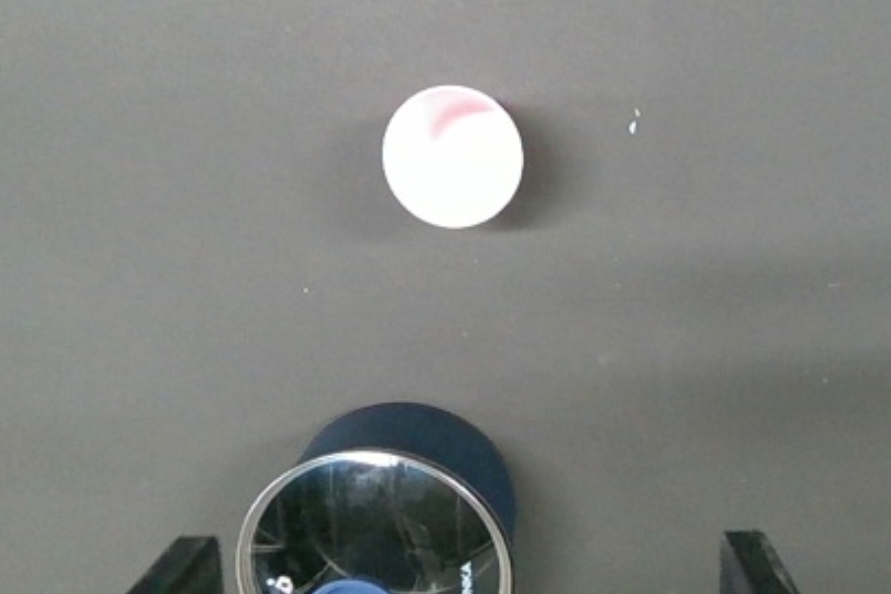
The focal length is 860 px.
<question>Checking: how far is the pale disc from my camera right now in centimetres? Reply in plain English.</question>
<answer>The camera is 47.6 cm from the pale disc.</answer>
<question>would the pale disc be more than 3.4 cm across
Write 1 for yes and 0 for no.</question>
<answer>1</answer>
